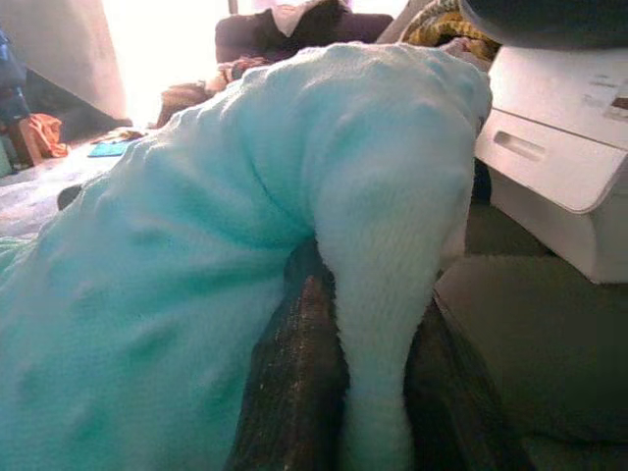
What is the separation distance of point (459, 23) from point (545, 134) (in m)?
0.54

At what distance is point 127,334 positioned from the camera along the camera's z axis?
8.5 cm

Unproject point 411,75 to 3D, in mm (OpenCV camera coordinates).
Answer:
(22, -37, 94)

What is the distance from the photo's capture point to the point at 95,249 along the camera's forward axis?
10.0cm

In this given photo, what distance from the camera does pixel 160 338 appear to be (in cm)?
8.6

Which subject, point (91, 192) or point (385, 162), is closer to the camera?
point (385, 162)

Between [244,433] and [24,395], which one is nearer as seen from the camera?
[244,433]

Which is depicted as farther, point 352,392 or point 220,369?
point 220,369

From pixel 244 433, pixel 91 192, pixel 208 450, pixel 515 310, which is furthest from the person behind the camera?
pixel 515 310

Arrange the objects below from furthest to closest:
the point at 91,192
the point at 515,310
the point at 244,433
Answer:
the point at 515,310 → the point at 91,192 → the point at 244,433

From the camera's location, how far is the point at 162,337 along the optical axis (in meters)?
0.09

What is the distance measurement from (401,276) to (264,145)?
0.06m

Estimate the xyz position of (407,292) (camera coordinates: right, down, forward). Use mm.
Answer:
(14, 10, 60)

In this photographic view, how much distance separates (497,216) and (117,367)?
0.73 metres

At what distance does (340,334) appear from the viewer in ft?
0.20

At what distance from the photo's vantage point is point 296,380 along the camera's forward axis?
0.06 m

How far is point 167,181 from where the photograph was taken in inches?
4.19

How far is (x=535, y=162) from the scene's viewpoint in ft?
1.84

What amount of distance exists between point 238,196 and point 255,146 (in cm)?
1.4

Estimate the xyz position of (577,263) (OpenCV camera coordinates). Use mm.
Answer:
(366, 48, 556)

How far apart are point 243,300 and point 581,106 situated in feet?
1.87

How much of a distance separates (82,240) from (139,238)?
0.02 m

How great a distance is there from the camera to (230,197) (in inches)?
3.99
